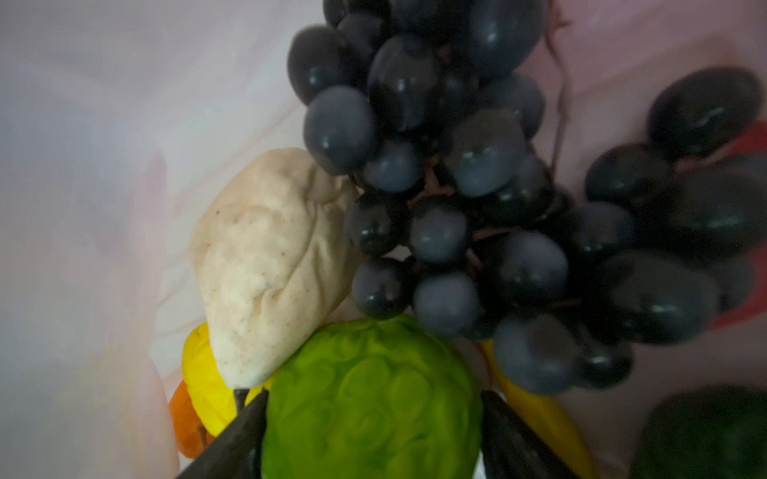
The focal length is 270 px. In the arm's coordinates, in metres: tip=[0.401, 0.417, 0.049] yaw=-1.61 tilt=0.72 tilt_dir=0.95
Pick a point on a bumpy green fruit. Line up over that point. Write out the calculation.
Bumpy green fruit: pixel (364, 364)
Where the gripper would land: (378, 403)
Gap right in the picture ~ 0.005 m (as if seen from straight overhead; perspective puts the point's pixel left of the landing spot)
Gap up in the picture ~ 0.020 m
Picture right, in the arm's axes = (cos(yaw), sin(yaw)) = (cos(-1.61), sin(-1.61)) = (-0.039, -0.999)
Picture up, in the arm's axes = (-sin(yaw), cos(yaw)) = (0.999, -0.039)
Move = gap right * picture right + gap up * picture up = 0.005 * (-0.039, -0.999) + 0.020 * (0.999, -0.039) = (0.020, -0.006) m
Goal = tip + move = (0.401, 0.417) + (0.020, -0.006) = (0.421, 0.411) m
Length of the move = sqrt(0.020**2 + (-0.006)**2) = 0.021 m
Lined up before the move (within 0.02 m)? 0.021 >= 0.02, so no
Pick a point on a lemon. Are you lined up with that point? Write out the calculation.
Lemon: pixel (203, 381)
Where the gripper would land: (378, 403)
Gap right in the picture ~ -0.082 m
Gap up in the picture ~ -0.009 m (as if seen from straight overhead; perspective puts the point's pixel above the landing spot)
Picture right, in the arm's axes = (cos(yaw), sin(yaw)) = (cos(-1.61), sin(-1.61)) = (-0.039, -0.999)
Picture up, in the arm's axes = (-sin(yaw), cos(yaw)) = (0.999, -0.039)
Move = gap right * picture right + gap up * picture up = -0.082 * (-0.039, -0.999) + (-0.009) * (0.999, -0.039) = (-0.006, 0.082) m
Goal = tip + move = (0.401, 0.417) + (-0.006, 0.082) = (0.395, 0.499) m
Length of the move = sqrt((-0.006)**2 + 0.082**2) = 0.082 m
Lined up (within 0.02 m)? 0.082 >= 0.02, so no
